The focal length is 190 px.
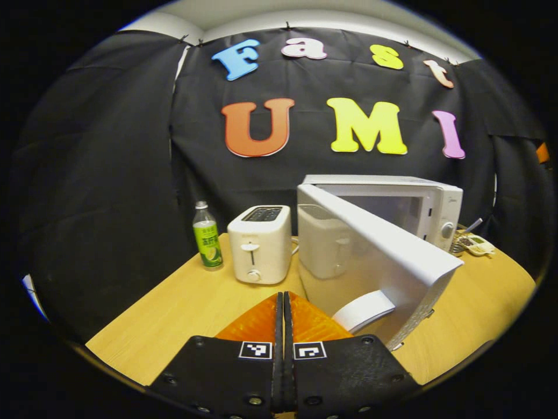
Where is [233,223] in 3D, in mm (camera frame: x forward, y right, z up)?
(383, -97, -34)

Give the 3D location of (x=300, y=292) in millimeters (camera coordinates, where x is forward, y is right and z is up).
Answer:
(352, 43, -197)

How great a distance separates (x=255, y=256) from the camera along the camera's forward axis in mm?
366

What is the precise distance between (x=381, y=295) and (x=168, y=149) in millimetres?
835

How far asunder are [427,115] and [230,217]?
42.14 inches

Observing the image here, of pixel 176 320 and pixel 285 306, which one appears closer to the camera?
pixel 285 306

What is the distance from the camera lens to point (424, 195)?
323mm

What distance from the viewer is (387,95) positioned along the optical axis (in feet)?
1.90

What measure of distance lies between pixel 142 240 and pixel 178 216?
0.20 meters

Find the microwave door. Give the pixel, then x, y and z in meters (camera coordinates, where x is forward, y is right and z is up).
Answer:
[376, 255], at (0.114, 0.068, -0.037)

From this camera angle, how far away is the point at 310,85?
0.62 metres

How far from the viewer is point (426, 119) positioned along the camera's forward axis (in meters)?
0.56

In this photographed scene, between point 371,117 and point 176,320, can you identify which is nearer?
point 176,320

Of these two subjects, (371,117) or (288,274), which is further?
(371,117)

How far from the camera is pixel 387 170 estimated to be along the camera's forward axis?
0.66 meters

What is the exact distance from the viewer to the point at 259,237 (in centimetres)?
35.5

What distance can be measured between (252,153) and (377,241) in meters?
0.66

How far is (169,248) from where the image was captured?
2.269 feet
